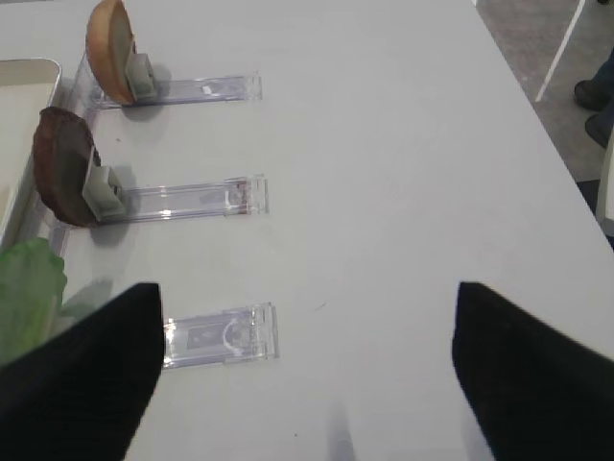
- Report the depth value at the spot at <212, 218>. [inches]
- The depth is 15 inches.
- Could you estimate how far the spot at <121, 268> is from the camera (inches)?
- About 14 inches from the camera.
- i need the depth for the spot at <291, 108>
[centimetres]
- Estimated at 48 centimetres.
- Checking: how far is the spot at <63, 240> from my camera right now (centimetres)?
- 38 centimetres, roughly.
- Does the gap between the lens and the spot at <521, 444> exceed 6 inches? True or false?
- false
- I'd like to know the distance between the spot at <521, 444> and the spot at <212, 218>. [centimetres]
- Somewhere around 33 centimetres.
